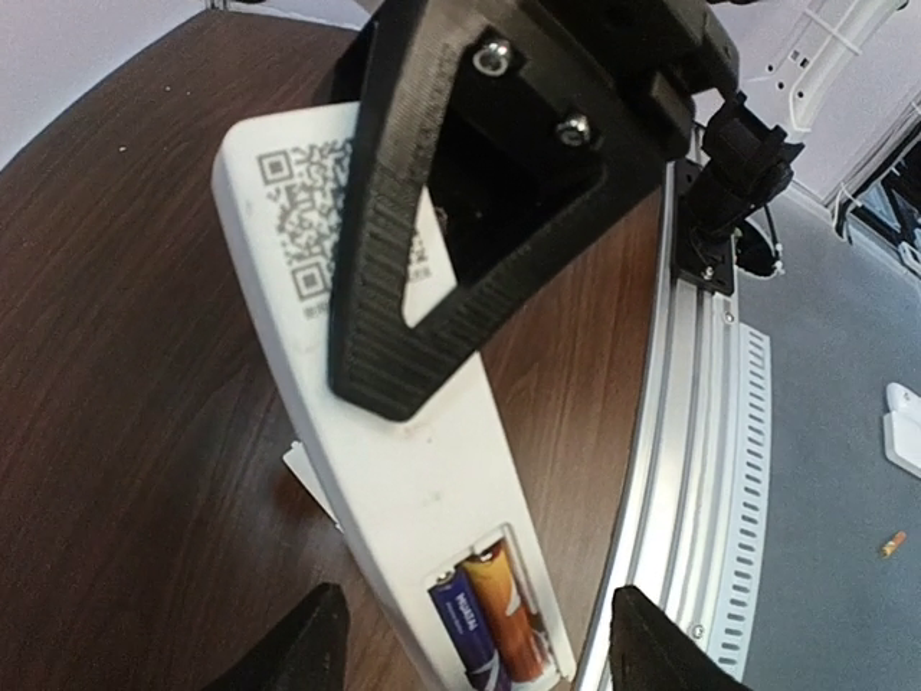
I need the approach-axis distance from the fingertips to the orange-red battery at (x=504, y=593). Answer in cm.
Along the gripper's pointing direction, the orange-red battery at (x=504, y=593) lies ahead of the fingertips by 0.5 cm.

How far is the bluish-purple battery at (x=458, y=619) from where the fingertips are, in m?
The bluish-purple battery at (x=458, y=619) sits 0.005 m from the gripper's fingertips.

